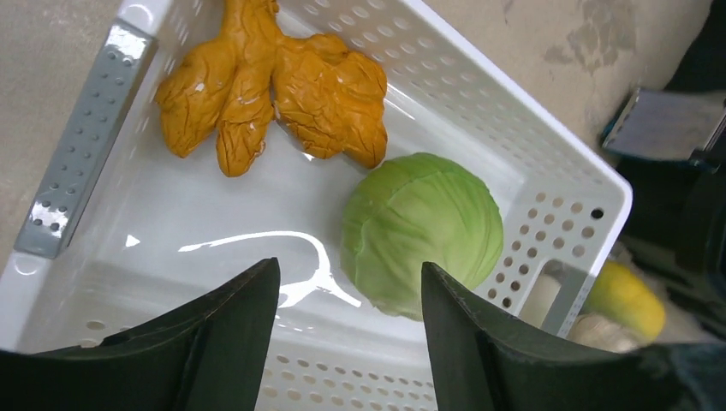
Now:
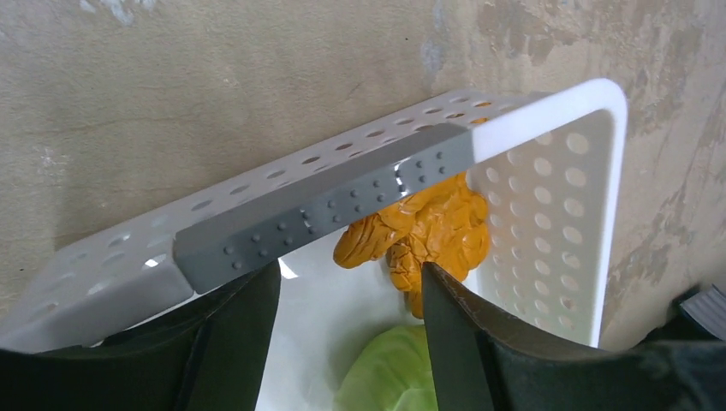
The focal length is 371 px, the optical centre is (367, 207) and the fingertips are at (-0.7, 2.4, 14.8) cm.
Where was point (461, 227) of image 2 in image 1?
[320, 73]
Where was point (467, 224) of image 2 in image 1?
[326, 67]
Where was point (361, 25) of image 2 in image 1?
out of view
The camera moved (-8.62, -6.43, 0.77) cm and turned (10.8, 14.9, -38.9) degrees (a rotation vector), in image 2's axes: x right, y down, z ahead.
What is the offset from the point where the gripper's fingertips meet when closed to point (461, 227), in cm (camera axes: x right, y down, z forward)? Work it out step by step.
In image 1: (320, 73)
Lens distortion: small
Without the rotation = (320, 73) rotated by (-10.8, -14.9, 38.9) degrees = (302, 109)
Disparity in x = 302 - 461 = -159 px
Pixels from centre = 302 - 367 = -65 px
Depth = (focal length * move right - pixels from centre * move ahead) / disparity = (371 * (-8.62) - (-65) * 0.77) / (-159) = (-3198.02 - (-50.05)) / (-159) = -3147.97 / (-159) = 19.8 cm
Right of the camera = (x - centre x) * depth / focal length = (461 - 367) * 19.8 / 371 = 5.0 cm
Down from the camera = (y - centre y) * depth / focal length = (227 - 207) * 19.8 / 371 = 1.1 cm
From the fingertips = (right, down, depth) - fingertips = (5.0, 1.1, 19.8) - (-0.7, 2.4, 14.8) = (5.7, -1.3, 5.0) cm
Between the fingers? no
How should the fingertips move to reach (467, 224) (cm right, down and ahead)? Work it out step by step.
In image 1: (326, 67)
Lens distortion: small
Without the rotation = (326, 67) rotated by (-10.8, -14.9, 38.9) degrees = (311, 109)
Disparity in x = 311 - 467 = -156 px
Pixels from centre = 311 - 367 = -56 px
Depth = (focal length * move right - pixels from centre * move ahead) / disparity = (371 * (-8.62) - (-56) * 0.77) / (-156) = (-3198.02 - (-43.12)) / (-156) = -3154.9 / (-156) = 20.2 cm
Right of the camera = (x - centre x) * depth / focal length = (467 - 367) * 20.2 / 371 = 5.4 cm
Down from the camera = (y - centre y) * depth / focal length = (224 - 207) * 20.2 / 371 = 0.9 cm
From the fingertips = (right, down, depth) - fingertips = (5.4, 0.9, 20.2) - (-0.7, 2.4, 14.8) = (6.1, -1.5, 5.4) cm
Between the fingers? no
